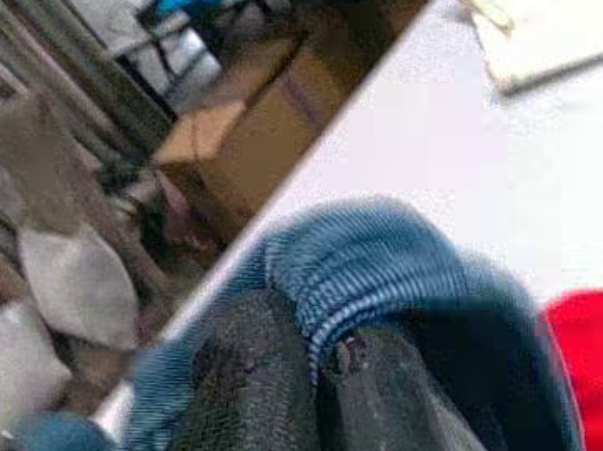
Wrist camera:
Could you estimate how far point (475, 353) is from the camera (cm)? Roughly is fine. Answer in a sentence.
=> Point (475, 353) has a depth from the camera of 10 centimeters.
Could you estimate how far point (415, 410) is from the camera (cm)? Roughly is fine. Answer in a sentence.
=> Point (415, 410) has a depth from the camera of 7 centimeters.
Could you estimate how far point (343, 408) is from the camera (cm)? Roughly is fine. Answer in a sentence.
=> Point (343, 408) has a depth from the camera of 7 centimeters.
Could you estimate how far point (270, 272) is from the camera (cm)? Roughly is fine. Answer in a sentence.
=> Point (270, 272) has a depth from the camera of 10 centimeters.
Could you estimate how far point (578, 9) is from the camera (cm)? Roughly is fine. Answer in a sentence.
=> Point (578, 9) has a depth from the camera of 60 centimeters.
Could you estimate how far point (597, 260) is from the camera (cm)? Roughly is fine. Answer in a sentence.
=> Point (597, 260) has a depth from the camera of 40 centimeters.
